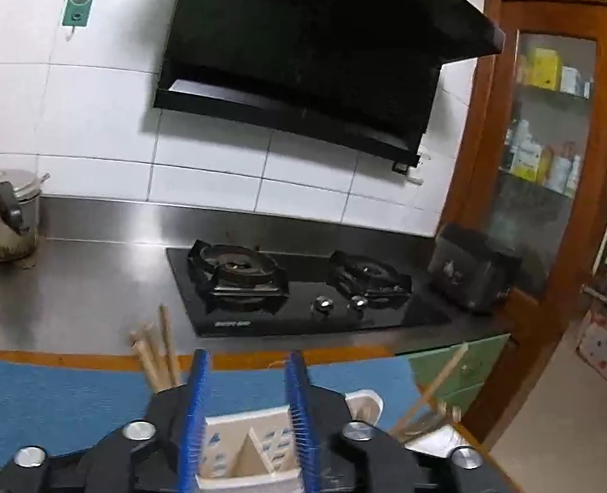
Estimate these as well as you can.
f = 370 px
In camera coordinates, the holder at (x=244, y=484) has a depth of 8.0 inches.
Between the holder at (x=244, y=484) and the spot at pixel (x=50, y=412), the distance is 11.4 inches.
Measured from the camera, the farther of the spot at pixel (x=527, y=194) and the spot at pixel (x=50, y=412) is the spot at pixel (x=527, y=194).
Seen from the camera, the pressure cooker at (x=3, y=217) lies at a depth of 20.6 inches.
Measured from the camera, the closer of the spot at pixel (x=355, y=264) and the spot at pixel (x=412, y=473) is the spot at pixel (x=412, y=473).
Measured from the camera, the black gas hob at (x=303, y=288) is 38.2 inches away.
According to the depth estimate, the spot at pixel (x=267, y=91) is 37.3 inches from the camera.
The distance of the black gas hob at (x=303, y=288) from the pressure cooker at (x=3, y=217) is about 29.2 inches.
